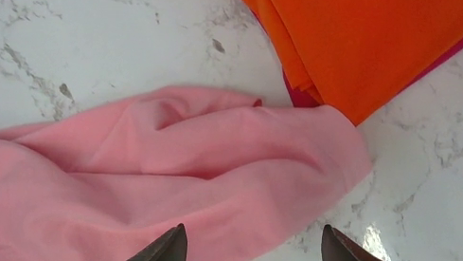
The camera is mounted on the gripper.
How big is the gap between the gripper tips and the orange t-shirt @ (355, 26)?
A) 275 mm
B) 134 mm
B)
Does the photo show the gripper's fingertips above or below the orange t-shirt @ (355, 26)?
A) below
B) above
A)
